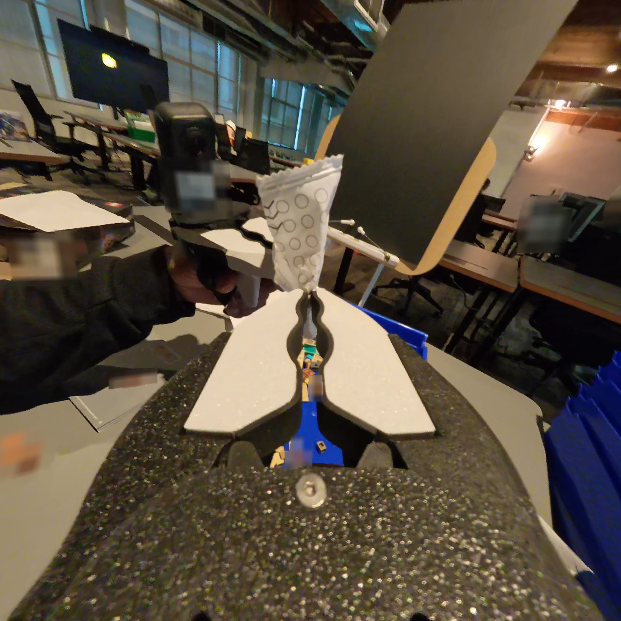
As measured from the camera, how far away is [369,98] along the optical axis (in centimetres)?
50.3

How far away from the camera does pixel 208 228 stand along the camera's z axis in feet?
0.758

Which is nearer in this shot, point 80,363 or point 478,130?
point 80,363

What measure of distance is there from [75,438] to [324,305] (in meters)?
0.324

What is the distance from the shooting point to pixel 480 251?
1869 mm

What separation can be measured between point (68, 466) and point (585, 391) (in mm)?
626

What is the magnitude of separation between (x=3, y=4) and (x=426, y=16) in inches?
298.92

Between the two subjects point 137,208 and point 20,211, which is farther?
point 137,208

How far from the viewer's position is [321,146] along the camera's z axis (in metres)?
0.558

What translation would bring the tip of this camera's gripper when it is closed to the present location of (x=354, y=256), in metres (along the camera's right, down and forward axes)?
(0.587, -0.720, 3.343)

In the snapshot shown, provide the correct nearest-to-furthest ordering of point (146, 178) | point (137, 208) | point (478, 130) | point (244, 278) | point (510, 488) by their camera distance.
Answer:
point (510, 488), point (244, 278), point (478, 130), point (137, 208), point (146, 178)

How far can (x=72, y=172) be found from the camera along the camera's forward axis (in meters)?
3.871

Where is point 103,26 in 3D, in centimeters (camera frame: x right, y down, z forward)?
(-382.1, -525.4, 481.2)

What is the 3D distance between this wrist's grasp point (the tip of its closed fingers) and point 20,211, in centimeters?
64.7

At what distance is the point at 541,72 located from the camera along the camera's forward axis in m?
4.560

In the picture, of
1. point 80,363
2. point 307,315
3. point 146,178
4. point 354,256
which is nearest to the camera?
point 307,315

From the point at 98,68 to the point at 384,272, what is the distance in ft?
19.017

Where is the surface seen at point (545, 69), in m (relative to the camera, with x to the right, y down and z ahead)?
(4.072, -4.178, 4.509)

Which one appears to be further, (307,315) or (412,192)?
(412,192)

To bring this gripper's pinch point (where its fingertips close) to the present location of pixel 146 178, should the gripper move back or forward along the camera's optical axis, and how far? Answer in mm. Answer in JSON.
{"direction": "forward", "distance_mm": 4047}

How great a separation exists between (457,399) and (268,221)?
96 mm

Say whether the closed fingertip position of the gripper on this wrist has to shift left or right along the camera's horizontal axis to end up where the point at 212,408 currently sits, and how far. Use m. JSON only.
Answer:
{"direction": "left", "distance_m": 0.025}

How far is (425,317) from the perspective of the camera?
7.860 feet

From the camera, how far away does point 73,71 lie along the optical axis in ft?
13.654

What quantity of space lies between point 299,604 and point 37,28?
804.0cm

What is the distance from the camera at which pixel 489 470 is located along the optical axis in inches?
2.24

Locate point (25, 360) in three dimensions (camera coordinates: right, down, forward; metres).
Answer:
(-0.281, 0.049, 0.256)
